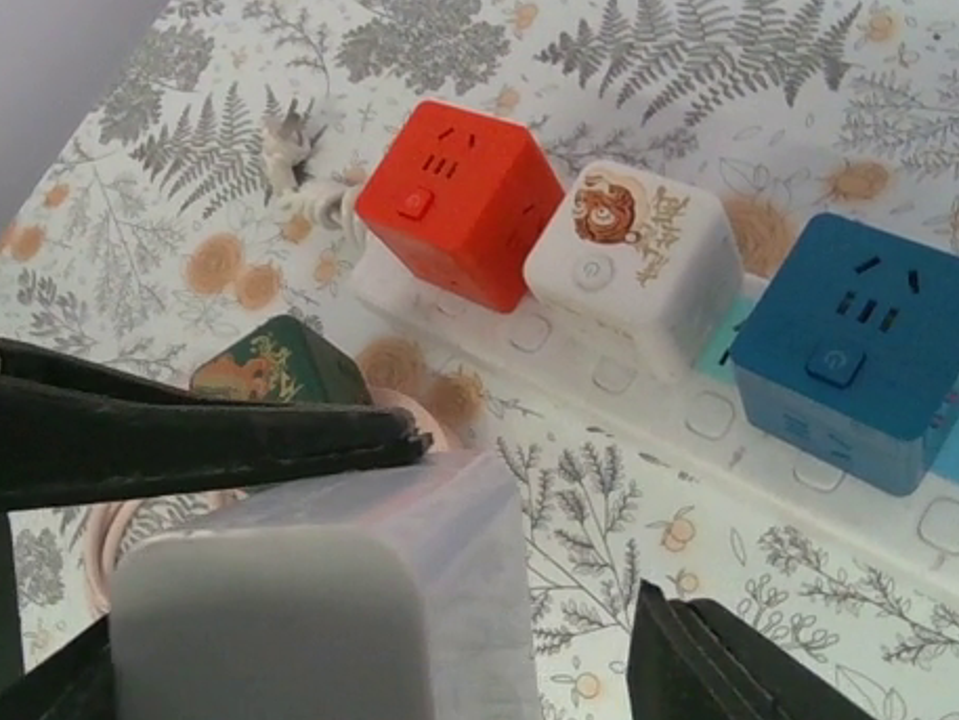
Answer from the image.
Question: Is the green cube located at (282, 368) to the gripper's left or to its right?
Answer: Should be left.

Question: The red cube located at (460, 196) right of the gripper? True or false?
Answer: True

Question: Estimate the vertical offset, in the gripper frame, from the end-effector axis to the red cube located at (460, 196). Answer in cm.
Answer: For the arm to point straight at the red cube located at (460, 196), its up/down shift in the gripper's own frame is 3 cm down.

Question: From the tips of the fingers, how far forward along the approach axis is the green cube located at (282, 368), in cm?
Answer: About 25 cm, forward only.

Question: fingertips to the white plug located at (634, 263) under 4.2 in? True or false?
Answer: False

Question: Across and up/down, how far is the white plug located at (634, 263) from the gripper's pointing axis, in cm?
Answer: The gripper should go 7 cm right and 4 cm down.

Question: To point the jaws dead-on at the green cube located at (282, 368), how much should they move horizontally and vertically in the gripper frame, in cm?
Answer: In the gripper's own frame, pointing the fingers straight at the green cube located at (282, 368) calls for a shift of 6 cm left and 9 cm down.

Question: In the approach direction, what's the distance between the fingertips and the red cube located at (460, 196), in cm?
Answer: The red cube located at (460, 196): 27 cm.

